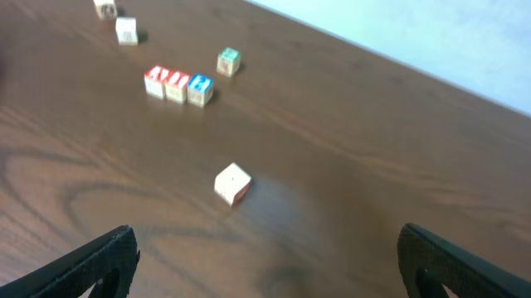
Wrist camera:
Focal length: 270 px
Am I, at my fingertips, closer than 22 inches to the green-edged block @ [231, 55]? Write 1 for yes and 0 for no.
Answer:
1
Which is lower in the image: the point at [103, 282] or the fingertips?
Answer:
the point at [103, 282]
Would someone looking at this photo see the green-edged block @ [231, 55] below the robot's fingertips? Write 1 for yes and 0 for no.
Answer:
0
